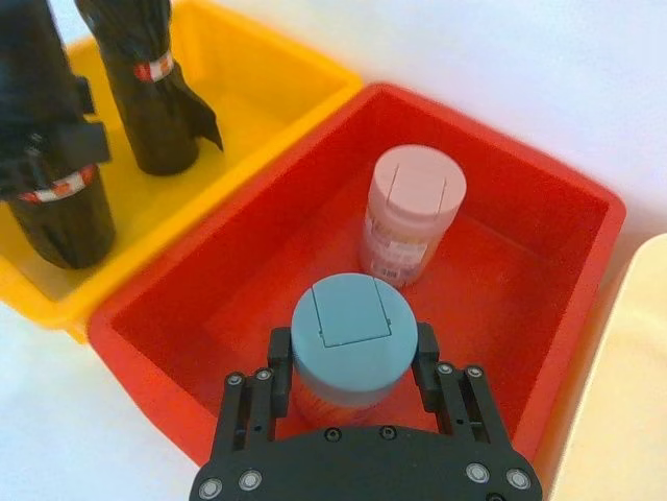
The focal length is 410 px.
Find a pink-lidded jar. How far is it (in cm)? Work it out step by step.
Pixel: (414, 208)
Edge pixels: (368, 194), (444, 232)
Span in pixels = √((444 - 368)² + (232 - 194)²) = 85 px
Physical span ≈ 4.6 cm
Distance = focal length × physical span / span in pixels = 410 × 4.6 / 85 = 22.2 cm
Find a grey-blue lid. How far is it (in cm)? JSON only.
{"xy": [349, 328], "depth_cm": 15.4}
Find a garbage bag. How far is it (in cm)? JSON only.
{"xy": [47, 204], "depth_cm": 20.4}
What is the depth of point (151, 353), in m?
0.217
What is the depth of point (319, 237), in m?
0.289
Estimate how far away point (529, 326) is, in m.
0.244
